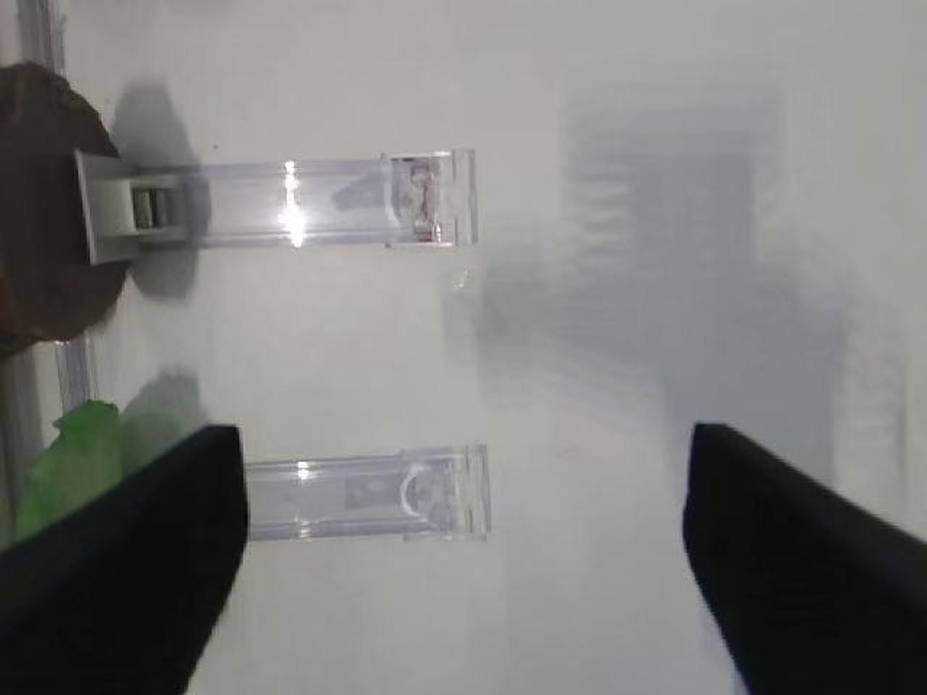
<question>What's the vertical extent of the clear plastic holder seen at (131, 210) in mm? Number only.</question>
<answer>46</answer>
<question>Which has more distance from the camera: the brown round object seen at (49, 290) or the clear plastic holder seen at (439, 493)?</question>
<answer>clear plastic holder</answer>
